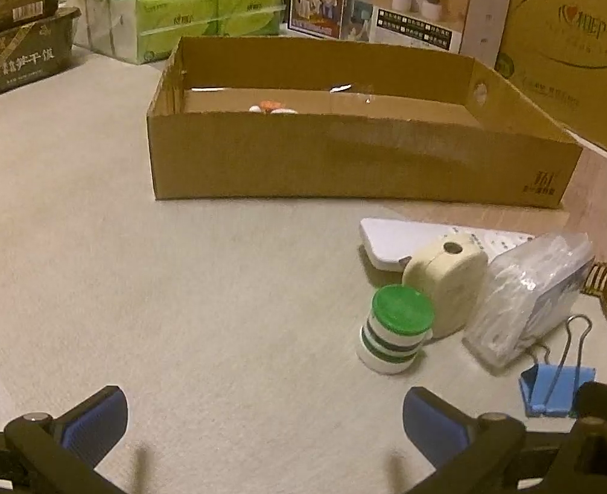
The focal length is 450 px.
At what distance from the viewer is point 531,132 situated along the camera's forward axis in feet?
1.232

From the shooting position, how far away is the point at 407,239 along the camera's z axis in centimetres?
25.5

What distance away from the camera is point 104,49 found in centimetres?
56.0

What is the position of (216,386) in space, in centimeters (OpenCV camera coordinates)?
(-3.8, 6.2, 19.2)

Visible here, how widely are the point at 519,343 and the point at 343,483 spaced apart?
0.362ft

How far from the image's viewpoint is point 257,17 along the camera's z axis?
61.9 centimetres

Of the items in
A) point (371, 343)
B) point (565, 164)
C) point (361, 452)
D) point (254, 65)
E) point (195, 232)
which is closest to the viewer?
point (361, 452)

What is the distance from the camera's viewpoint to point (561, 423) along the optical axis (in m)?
0.190

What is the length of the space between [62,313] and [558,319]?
27.6cm

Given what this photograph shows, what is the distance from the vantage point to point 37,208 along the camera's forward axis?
0.277 meters

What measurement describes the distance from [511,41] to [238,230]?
493 mm

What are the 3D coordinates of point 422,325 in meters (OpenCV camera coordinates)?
(0.053, 0.034, 0.192)

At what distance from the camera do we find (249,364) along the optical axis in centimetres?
20.3

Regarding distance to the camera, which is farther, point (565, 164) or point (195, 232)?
point (565, 164)

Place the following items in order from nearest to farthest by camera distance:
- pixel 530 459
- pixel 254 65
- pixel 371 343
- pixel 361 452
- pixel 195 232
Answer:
pixel 530 459 < pixel 361 452 < pixel 371 343 < pixel 195 232 < pixel 254 65

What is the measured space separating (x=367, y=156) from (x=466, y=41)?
0.942 feet

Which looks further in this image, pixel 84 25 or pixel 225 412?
pixel 84 25

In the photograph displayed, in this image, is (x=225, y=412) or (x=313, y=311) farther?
(x=313, y=311)

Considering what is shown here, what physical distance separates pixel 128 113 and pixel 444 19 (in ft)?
1.186

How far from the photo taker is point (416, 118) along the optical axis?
17.61 inches

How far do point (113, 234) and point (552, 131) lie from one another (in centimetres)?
35.9

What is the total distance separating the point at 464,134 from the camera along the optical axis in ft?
0.952

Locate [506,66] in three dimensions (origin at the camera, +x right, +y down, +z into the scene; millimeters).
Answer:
(285, -253, 547)
